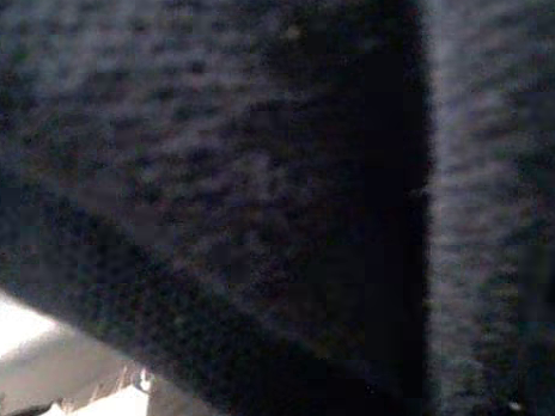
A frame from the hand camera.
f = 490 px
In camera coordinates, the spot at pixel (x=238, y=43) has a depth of 0.06 metres.
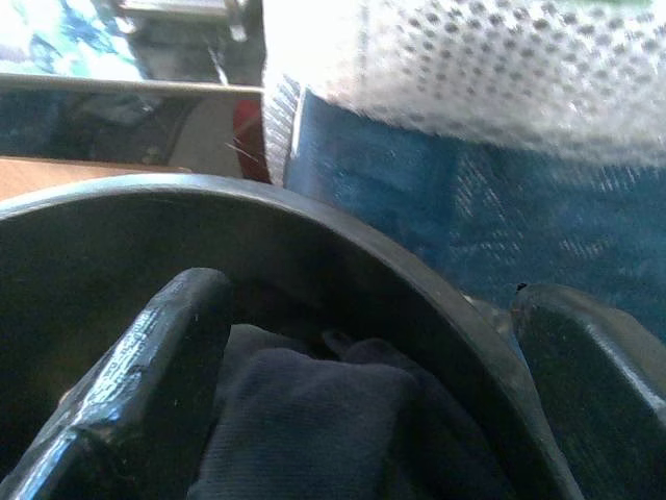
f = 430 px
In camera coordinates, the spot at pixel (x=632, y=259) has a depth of 0.25 metres.
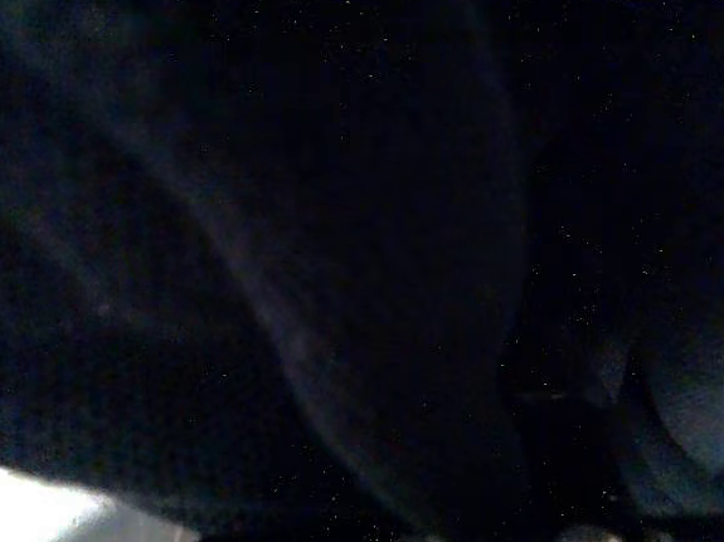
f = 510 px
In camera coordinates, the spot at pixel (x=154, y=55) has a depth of 0.05 metres.
